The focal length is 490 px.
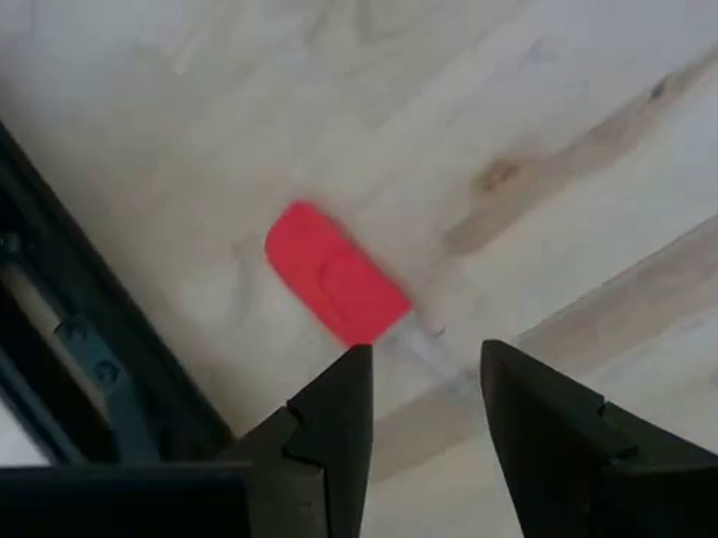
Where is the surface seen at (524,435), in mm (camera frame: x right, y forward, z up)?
(28, 80, -28)

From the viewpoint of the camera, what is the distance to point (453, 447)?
212 millimetres

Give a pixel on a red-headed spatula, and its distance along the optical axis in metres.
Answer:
(337,280), 0.210 metres

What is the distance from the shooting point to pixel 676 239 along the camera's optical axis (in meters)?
0.17

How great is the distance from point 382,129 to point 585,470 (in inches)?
6.13

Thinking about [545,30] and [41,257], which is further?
[41,257]

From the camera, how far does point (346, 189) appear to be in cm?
20.2

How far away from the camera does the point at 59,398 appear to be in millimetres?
272

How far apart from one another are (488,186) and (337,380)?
12.4 centimetres

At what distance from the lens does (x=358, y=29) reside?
0.612 feet

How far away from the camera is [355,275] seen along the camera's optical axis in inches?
8.14

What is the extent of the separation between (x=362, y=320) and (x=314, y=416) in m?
0.14

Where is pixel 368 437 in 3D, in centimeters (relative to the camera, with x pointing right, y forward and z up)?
(0.2, 9.6, -3.4)

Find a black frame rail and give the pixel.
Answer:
(60,323)

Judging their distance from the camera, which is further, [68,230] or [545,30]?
[68,230]

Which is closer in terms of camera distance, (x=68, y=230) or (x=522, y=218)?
(x=522, y=218)

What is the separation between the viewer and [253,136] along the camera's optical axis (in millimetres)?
209

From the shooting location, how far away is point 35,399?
273mm

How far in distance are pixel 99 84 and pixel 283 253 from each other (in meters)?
0.12
